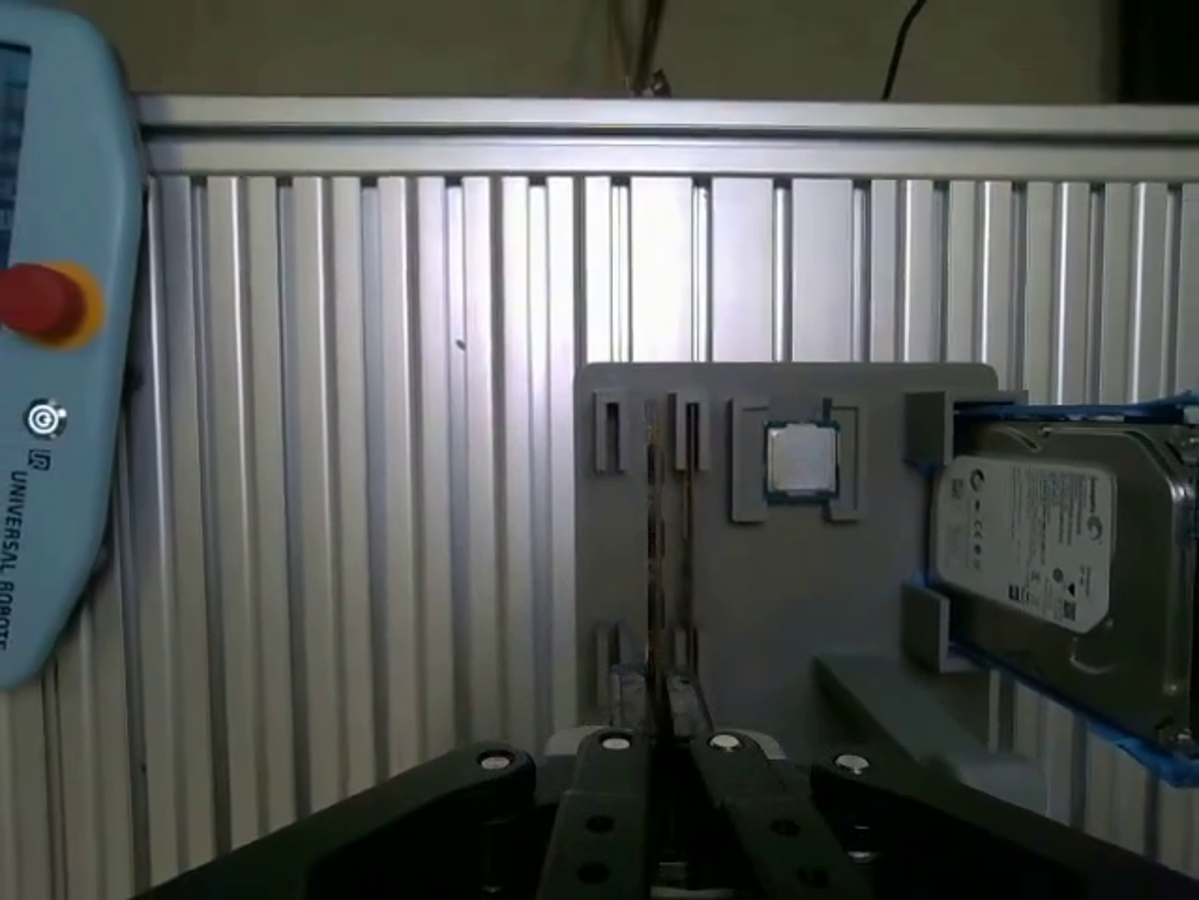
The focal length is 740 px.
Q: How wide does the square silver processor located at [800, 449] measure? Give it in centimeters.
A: Roughly 3.3 centimeters
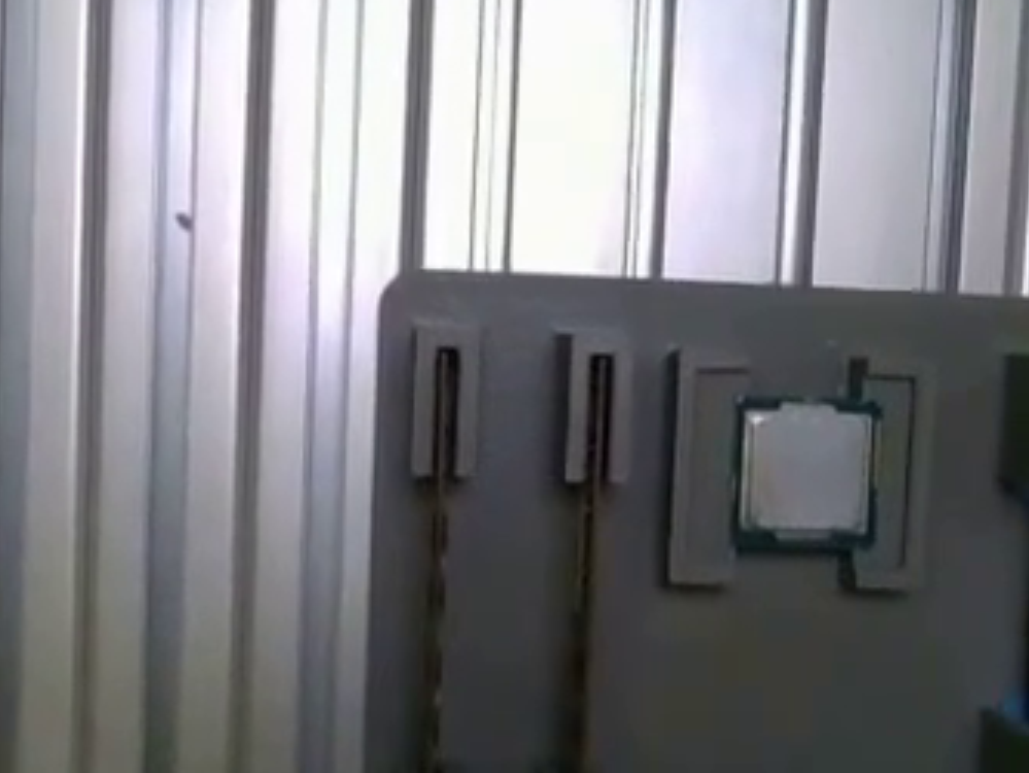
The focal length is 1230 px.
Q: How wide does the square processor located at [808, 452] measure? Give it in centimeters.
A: Roughly 3.4 centimeters
